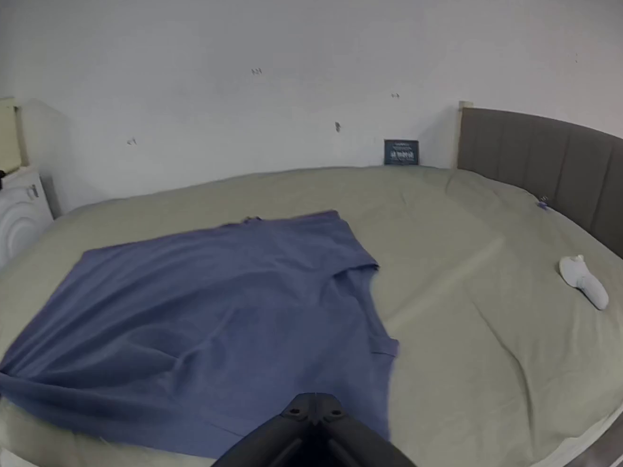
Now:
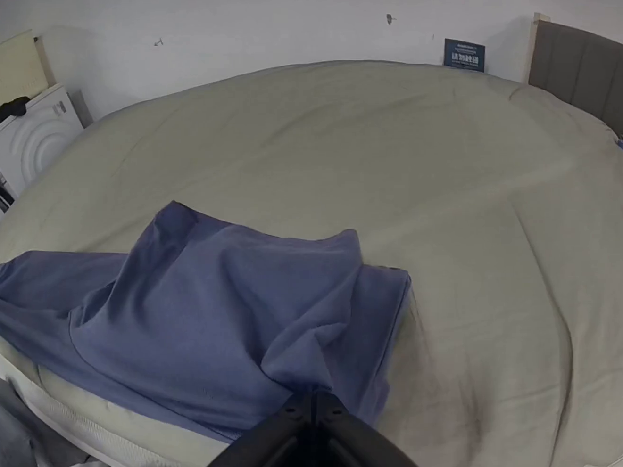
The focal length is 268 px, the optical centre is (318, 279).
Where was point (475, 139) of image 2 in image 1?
[427, 241]
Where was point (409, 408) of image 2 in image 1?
[434, 429]
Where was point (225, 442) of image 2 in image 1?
out of view
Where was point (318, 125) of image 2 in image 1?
[307, 243]
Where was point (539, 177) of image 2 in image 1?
[479, 262]
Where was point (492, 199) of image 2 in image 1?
[448, 288]
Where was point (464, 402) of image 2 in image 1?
[464, 418]
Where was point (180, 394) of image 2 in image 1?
hidden
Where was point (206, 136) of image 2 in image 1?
[208, 250]
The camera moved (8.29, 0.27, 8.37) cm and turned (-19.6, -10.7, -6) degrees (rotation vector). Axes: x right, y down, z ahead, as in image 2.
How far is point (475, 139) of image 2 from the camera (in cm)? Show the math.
Match in image 1: (427, 241)
Lens distortion: too large to triangulate
Depth ≈ 30.6 cm
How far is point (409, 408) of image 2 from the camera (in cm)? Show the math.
Match in image 1: (434, 429)
Lens distortion: too large to triangulate
Depth ≈ 13.7 cm
